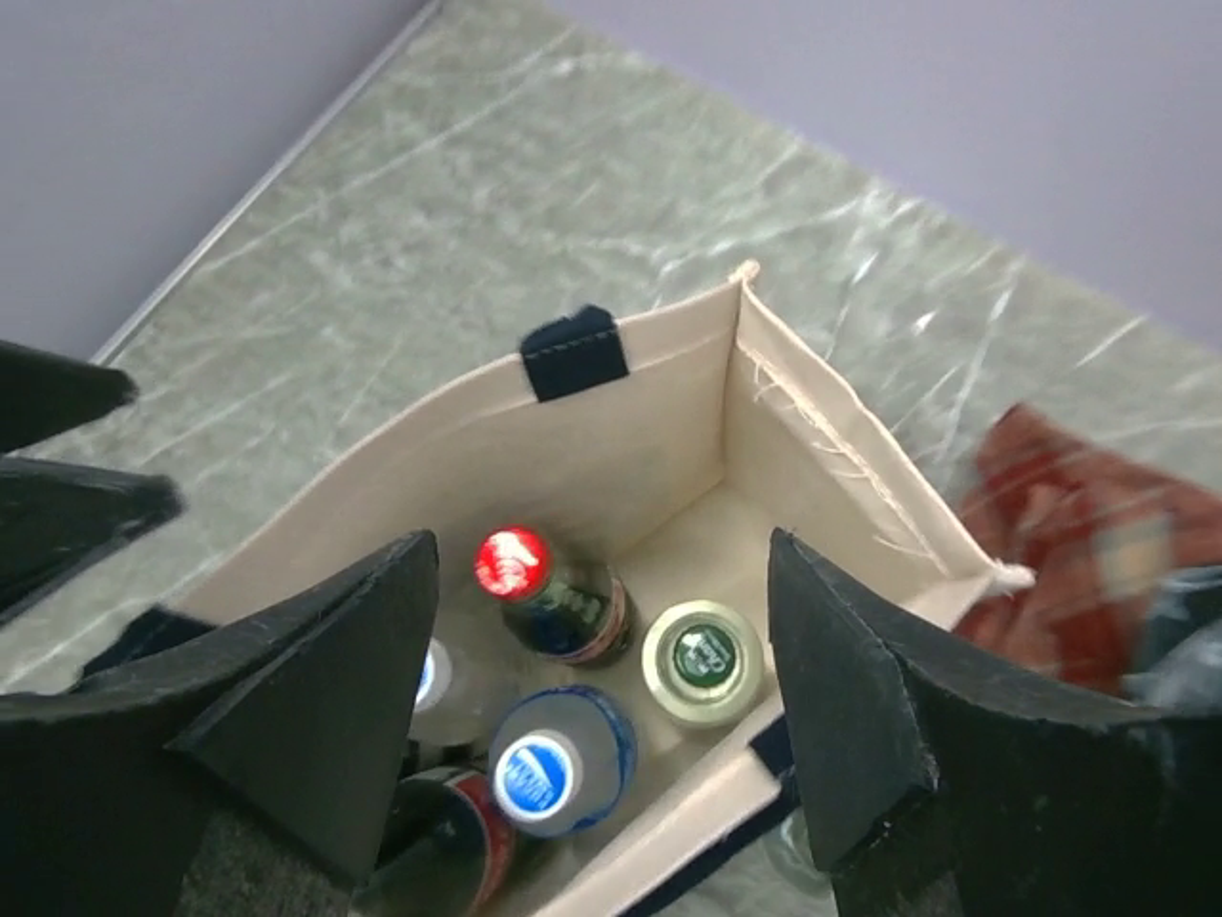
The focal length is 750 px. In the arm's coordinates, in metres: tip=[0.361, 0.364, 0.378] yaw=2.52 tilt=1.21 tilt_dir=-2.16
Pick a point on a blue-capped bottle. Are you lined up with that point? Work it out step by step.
Blue-capped bottle: pixel (562, 755)
Where the gripper would land if it went straight down: (659, 648)
Offset right in the image ≈ -0.033 m
Offset up in the image ≈ -0.047 m
Image right, in the arm's axes = (cos(yaw), sin(yaw)) = (cos(2.52), sin(2.52)) = (-0.813, 0.582)
Image up, in the arm's axes = (-sin(yaw), cos(yaw)) = (-0.582, -0.813)
Move = offset right × image right + offset up × image up = -0.033 × (-0.813, 0.582) + (-0.047) × (-0.582, -0.813) = (0.054, 0.019) m
Goal = tip + move = (0.361, 0.364) + (0.054, 0.019) = (0.415, 0.383) m
Length of the move = √(0.054² + 0.019²) = 0.057 m
Lined up (within 0.02 m)? 0.057 ≥ 0.02, so no
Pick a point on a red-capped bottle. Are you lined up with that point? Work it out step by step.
Red-capped bottle: pixel (569, 612)
Where the gripper would land if it went straight down: (659, 648)
Offset right in the image ≈ -0.036 m
Offset up in the image ≈ 0.010 m
Image right, in the arm's axes = (cos(yaw), sin(yaw)) = (cos(2.52), sin(2.52)) = (-0.813, 0.582)
Image up, in the arm's axes = (-sin(yaw), cos(yaw)) = (-0.582, -0.813)
Move = offset right × image right + offset up × image up = -0.036 × (-0.813, 0.582) + 0.010 × (-0.582, -0.813) = (0.023, -0.029) m
Goal = tip + move = (0.361, 0.364) + (0.023, -0.029) = (0.384, 0.335) m
Length of the move = √(0.023² + (-0.029)²) = 0.037 m
Lined up (within 0.02 m)? 0.037 ≥ 0.02, so no
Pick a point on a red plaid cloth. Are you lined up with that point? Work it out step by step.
Red plaid cloth: pixel (1100, 524)
Where the gripper would land if it went straight down: (659, 648)
Offset right in the image ≈ 0.265 m
Offset up in the image ≈ 0.077 m
Image right, in the arm's axes = (cos(yaw), sin(yaw)) = (cos(2.52), sin(2.52)) = (-0.813, 0.582)
Image up, in the arm's axes = (-sin(yaw), cos(yaw)) = (-0.582, -0.813)
Move = offset right × image right + offset up × image up = 0.265 × (-0.813, 0.582) + 0.077 × (-0.582, -0.813) = (-0.260, 0.092) m
Goal = tip + move = (0.361, 0.364) + (-0.260, 0.092) = (0.101, 0.456) m
Length of the move = √((-0.260)² + 0.092²) = 0.276 m
Lined up (within 0.02 m)? 0.276 ≥ 0.02, so no
